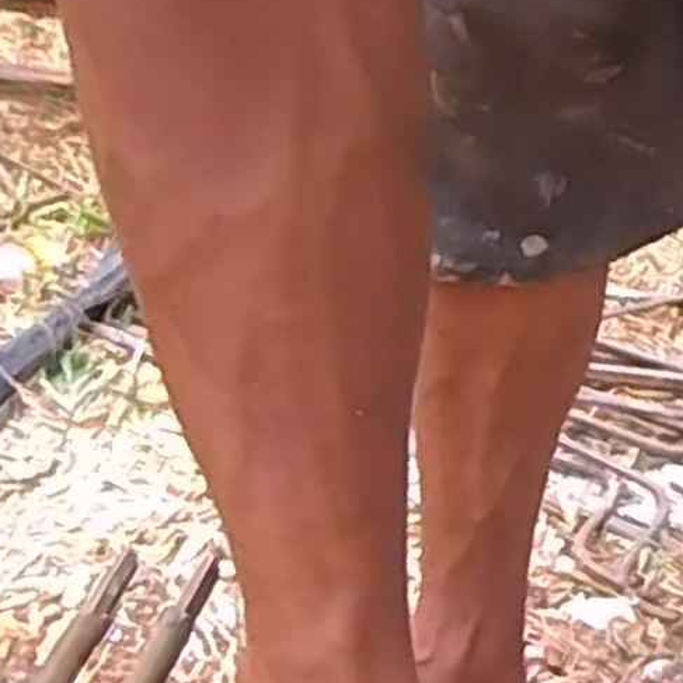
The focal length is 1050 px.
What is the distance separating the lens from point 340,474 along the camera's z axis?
25.0 cm

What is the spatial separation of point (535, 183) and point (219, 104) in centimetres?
21.6

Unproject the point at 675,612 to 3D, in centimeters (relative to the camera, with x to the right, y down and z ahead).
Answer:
(24.2, 19.6, 72.5)

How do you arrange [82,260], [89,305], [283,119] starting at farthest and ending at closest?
1. [82,260]
2. [89,305]
3. [283,119]

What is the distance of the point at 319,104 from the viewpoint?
0.771ft

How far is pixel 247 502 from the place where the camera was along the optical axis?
25.9 cm

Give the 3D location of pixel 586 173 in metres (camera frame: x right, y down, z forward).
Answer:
(0.101, -0.069, 0.433)

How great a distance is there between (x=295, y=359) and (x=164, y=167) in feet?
0.16

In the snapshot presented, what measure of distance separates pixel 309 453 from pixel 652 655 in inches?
20.81

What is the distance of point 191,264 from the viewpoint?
245 millimetres

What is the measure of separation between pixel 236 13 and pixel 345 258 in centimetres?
5.4

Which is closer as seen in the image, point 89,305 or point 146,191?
point 146,191

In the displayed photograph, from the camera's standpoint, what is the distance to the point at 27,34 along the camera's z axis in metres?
1.83

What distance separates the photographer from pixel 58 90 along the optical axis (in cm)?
156.2

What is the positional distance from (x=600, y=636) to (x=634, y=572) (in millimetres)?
71

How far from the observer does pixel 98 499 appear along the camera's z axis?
0.81 m

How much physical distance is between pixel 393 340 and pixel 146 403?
0.69 m

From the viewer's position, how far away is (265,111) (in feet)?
0.77

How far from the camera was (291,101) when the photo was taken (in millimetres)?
233

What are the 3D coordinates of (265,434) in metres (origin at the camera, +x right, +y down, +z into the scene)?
(-0.017, 0.022, 0.251)

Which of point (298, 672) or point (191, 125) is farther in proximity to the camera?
point (298, 672)

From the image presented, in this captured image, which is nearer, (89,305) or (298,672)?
(298,672)

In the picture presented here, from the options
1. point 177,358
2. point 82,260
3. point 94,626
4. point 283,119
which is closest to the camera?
point 283,119
